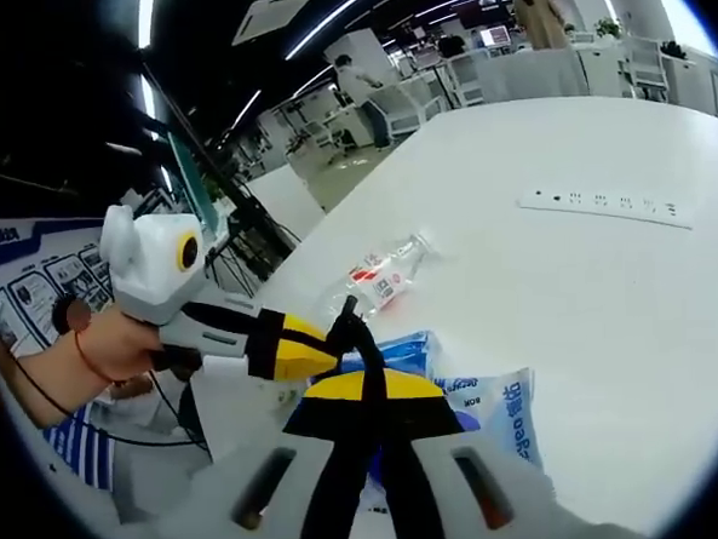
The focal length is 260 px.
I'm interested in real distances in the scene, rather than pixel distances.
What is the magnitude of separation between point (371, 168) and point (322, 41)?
11.614ft

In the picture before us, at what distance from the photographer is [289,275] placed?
1.700ft

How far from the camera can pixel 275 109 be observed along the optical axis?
4394 mm

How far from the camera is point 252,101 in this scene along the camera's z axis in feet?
13.431

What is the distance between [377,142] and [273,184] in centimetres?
223.5

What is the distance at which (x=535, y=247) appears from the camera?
0.251m

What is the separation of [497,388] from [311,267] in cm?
39.8

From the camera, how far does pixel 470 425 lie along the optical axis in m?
0.163

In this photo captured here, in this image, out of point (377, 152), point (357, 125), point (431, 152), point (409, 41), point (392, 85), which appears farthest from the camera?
point (357, 125)

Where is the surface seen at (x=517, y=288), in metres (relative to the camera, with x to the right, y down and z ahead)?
(0.168, 0.023, 0.234)

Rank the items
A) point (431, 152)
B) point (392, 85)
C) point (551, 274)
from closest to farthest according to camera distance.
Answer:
1. point (551, 274)
2. point (431, 152)
3. point (392, 85)

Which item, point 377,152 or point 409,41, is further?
point 377,152

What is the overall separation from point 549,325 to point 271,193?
6.640 feet

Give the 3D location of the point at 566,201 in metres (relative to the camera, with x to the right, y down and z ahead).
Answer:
(0.287, -0.090, 0.259)

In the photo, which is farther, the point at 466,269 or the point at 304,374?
the point at 466,269

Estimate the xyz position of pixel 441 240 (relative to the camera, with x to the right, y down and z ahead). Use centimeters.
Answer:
(11.8, -4.1, 35.3)

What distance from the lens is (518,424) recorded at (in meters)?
0.137

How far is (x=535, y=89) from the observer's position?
1.883ft

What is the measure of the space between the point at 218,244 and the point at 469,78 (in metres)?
2.545

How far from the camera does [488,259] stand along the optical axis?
11.12 inches

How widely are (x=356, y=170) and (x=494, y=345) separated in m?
3.441

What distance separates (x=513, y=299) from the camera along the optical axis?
229mm

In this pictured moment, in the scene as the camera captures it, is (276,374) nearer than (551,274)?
Yes
